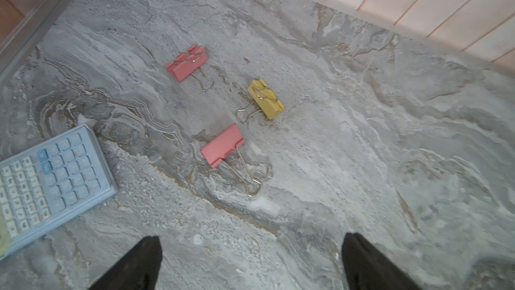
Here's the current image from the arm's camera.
Operator: Sweeping your eyes across this photo in one direction, from which side, right or left, should you start so that the yellow clip is seen before the calculator?
Options: left | right
Robot: right
Operator: Which side of the calculator, right or left in the image, would need padding to protect it from a sideways knock against the yellow clip?
Options: left | right
Robot: right
